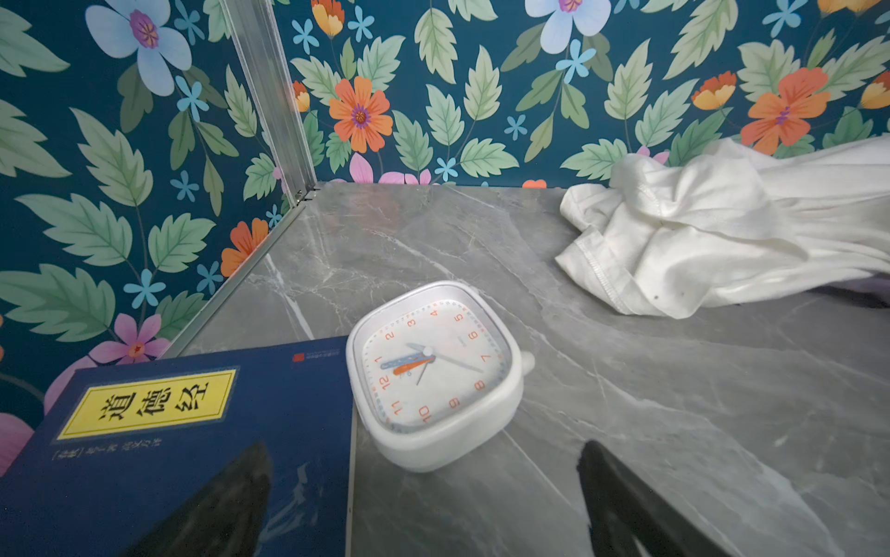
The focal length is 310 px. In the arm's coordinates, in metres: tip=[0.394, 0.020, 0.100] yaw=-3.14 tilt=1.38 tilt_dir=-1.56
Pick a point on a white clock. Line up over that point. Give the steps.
White clock: at (437, 362)
Spot straight below the gripper: (434, 550)
Offset right in the image ≈ 0.004 m
Offset up in the image ≈ 0.071 m
Image right, in the arm's axes = (cos(yaw), sin(yaw)) = (cos(-3.14), sin(-3.14)) = (-1.000, -0.002)
Image up, in the arm's axes = (-sin(yaw), cos(yaw)) = (0.002, -1.000)
Move = offset right · image right + offset up · image up = 0.004 · (-1.000, -0.002) + 0.071 · (0.002, -1.000) = (-0.004, -0.071) m
Target = tip + move = (0.394, 0.020) + (-0.004, -0.071) = (0.390, -0.051) m
Length of the move = √((-0.004)² + (-0.071)²) = 0.071 m
Lined up to begin with (within 0.02 m)? 0.071 ≥ 0.02, so no
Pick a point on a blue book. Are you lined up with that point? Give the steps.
Blue book: at (183, 457)
Spot straight below the gripper: (434, 550)
Offset right in the image ≈ -0.135 m
Offset up in the image ≈ 0.037 m
Image right, in the arm's axes = (cos(yaw), sin(yaw)) = (cos(-3.14), sin(-3.14)) = (-1.000, -0.002)
Image up, in the arm's axes = (-sin(yaw), cos(yaw)) = (0.002, -1.000)
Move = offset right · image right + offset up · image up = -0.135 · (-1.000, -0.002) + 0.037 · (0.002, -1.000) = (0.135, -0.037) m
Target = tip + move = (0.394, 0.020) + (0.135, -0.037) = (0.529, -0.017) m
Length of the move = √(0.135² + (-0.037)²) = 0.140 m
Lined up (within 0.02 m)? 0.140 ≥ 0.02, so no
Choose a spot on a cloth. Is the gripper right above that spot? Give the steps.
Cloth: at (740, 227)
Spot straight below the gripper: (434, 550)
Offset right in the image ≈ 0.228 m
Offset up in the image ≈ 0.155 m
Image right, in the arm's axes = (cos(yaw), sin(yaw)) = (cos(-3.14), sin(-3.14)) = (-1.000, -0.002)
Image up, in the arm's axes = (-sin(yaw), cos(yaw)) = (0.002, -1.000)
Move = offset right · image right + offset up · image up = 0.228 · (-1.000, -0.002) + 0.155 · (0.002, -1.000) = (-0.228, -0.155) m
Target = tip + move = (0.394, 0.020) + (-0.228, -0.155) = (0.166, -0.135) m
Length of the move = √((-0.228)² + (-0.155)²) = 0.276 m
Lined up (within 0.02 m)? 0.276 ≥ 0.02, so no
